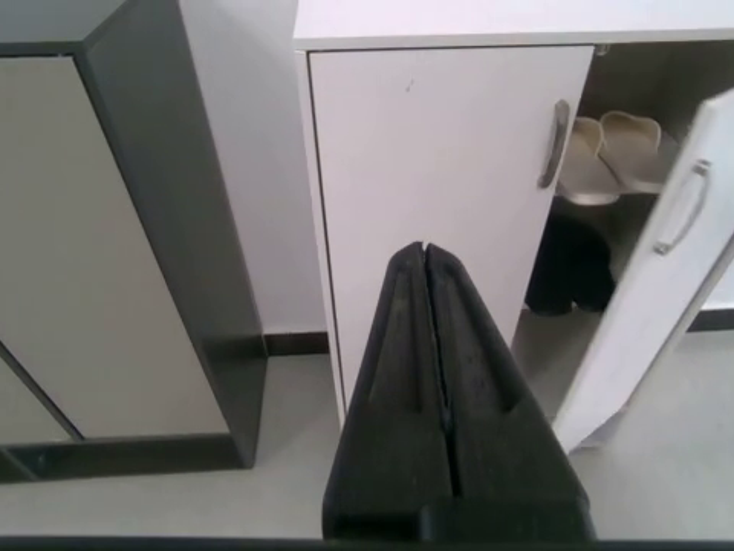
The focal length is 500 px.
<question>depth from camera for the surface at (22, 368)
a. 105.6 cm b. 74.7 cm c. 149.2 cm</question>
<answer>b</answer>
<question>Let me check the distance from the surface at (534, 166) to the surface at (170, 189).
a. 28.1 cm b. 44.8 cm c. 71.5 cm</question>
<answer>b</answer>
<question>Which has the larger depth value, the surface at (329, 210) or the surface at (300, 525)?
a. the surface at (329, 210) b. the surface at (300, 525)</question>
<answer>b</answer>
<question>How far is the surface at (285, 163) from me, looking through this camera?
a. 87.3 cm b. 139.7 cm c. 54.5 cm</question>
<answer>a</answer>
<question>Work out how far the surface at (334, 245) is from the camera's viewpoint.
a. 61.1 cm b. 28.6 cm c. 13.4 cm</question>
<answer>a</answer>
